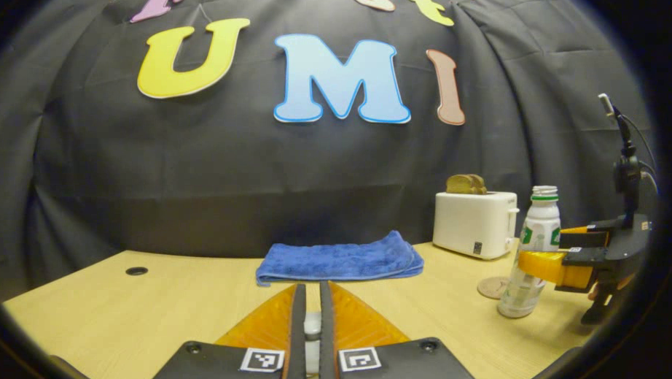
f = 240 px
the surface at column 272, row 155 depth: 54.9 centimetres.
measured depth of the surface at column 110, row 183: 43.1 centimetres.
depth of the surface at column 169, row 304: 27.6 centimetres.
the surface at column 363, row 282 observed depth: 44.3 centimetres.
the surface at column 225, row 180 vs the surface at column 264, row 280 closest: The surface at column 264, row 280.
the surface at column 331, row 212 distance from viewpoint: 59.3 centimetres.
